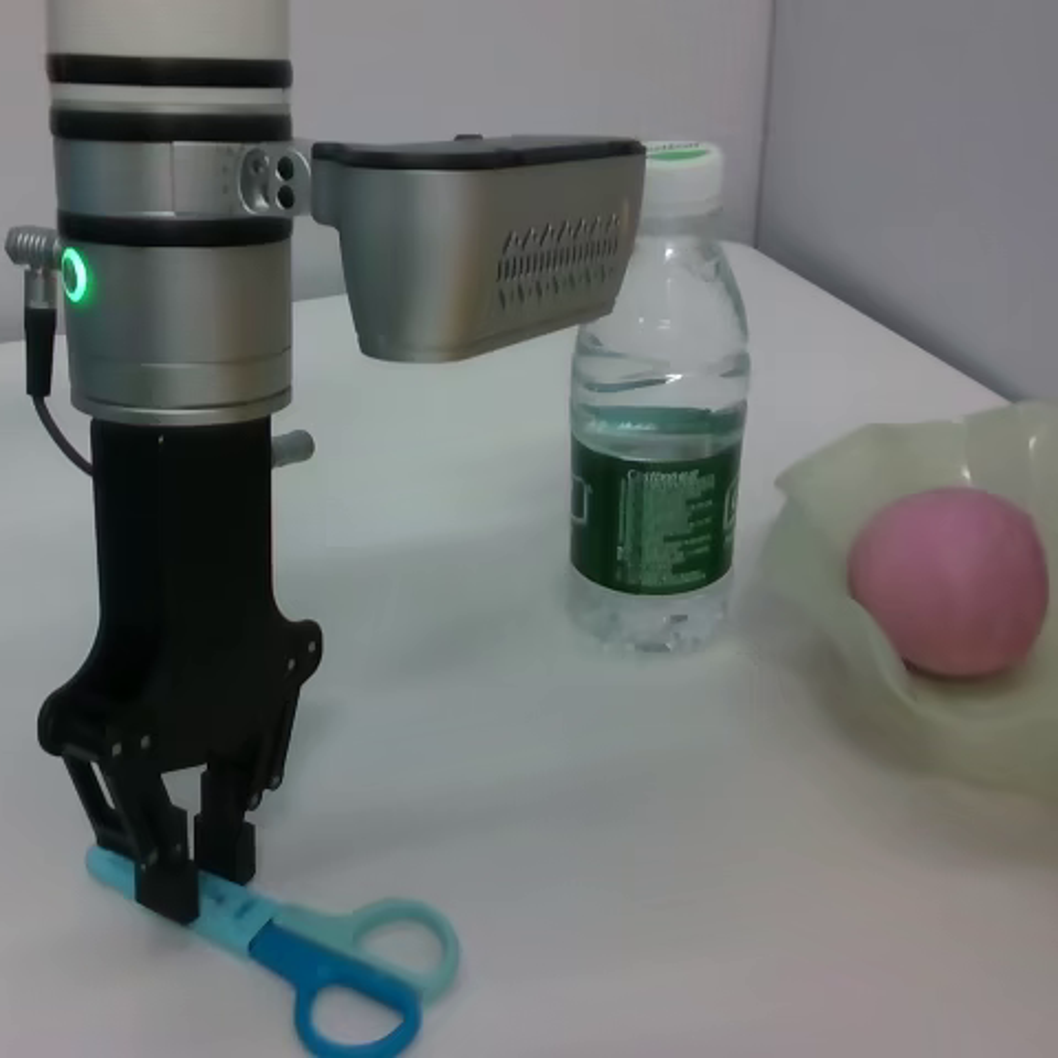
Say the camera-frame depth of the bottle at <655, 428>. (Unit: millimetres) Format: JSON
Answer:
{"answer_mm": 453}
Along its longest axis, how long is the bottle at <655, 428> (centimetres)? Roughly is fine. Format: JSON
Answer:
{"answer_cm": 18}
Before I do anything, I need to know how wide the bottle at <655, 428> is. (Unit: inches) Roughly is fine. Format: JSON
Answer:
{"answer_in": 2}
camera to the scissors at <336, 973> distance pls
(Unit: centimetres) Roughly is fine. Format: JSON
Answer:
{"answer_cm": 37}
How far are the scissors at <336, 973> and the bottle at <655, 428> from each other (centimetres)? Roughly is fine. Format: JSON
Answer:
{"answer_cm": 21}
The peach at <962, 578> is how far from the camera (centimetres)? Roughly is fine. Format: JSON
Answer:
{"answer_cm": 45}
